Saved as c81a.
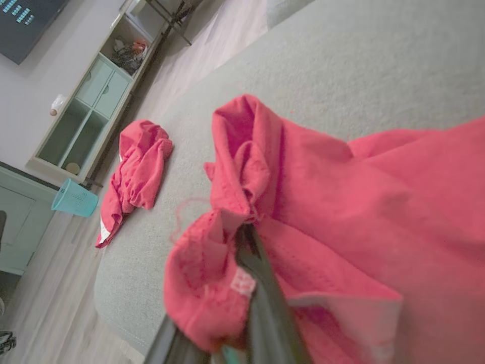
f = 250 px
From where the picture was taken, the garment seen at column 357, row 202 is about 113 mm away.
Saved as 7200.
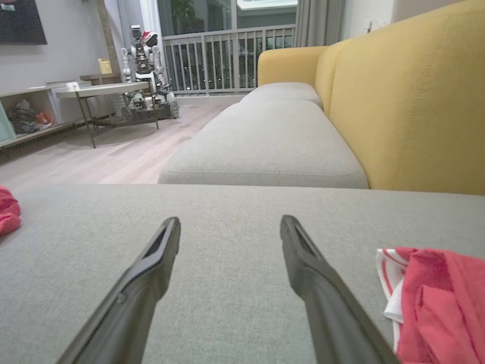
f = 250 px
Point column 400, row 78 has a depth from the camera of 551 mm.
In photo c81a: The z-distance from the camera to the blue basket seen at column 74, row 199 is 1720 mm.
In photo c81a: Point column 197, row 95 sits 459 mm from the camera.
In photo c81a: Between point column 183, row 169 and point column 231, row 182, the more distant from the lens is point column 183, row 169.
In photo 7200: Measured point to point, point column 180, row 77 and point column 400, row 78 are 4116 mm apart.
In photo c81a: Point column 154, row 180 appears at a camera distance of 370 mm.
